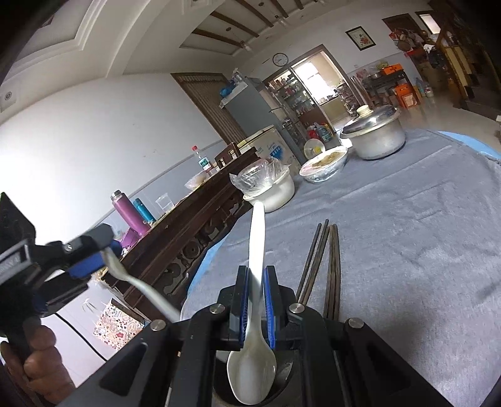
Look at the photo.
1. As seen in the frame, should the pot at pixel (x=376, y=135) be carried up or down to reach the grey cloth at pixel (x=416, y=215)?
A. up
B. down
B
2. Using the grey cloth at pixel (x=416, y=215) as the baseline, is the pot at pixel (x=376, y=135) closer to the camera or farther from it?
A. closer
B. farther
B
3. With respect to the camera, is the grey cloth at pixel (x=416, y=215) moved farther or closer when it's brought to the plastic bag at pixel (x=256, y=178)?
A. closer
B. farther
B
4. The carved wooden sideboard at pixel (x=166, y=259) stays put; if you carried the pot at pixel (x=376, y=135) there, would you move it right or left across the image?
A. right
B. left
B
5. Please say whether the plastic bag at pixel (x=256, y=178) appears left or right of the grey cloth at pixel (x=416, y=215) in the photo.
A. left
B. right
A
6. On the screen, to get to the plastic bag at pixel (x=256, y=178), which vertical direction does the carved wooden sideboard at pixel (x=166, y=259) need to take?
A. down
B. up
B
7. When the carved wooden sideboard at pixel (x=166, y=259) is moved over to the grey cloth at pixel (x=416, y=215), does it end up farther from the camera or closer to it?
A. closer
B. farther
A
